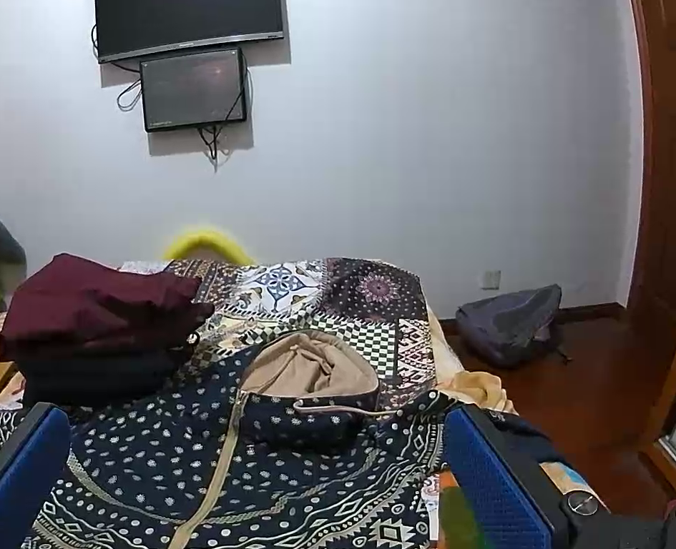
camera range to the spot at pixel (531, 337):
163 cm.
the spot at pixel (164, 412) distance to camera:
55 cm.
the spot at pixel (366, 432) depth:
54 cm.
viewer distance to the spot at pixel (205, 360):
68 cm.
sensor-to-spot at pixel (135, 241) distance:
169 cm.
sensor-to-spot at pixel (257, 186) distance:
169 cm.
